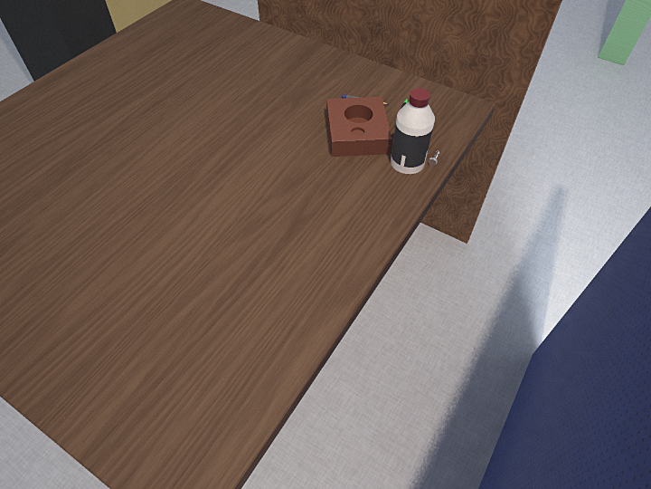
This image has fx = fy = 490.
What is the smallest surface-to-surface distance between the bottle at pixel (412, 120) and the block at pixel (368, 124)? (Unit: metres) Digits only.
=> 0.005
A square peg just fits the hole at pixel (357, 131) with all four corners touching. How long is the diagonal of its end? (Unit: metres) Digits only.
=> 0.023
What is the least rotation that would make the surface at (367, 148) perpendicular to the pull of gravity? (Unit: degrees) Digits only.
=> 90
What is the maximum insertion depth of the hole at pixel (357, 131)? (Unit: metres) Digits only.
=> 0.006
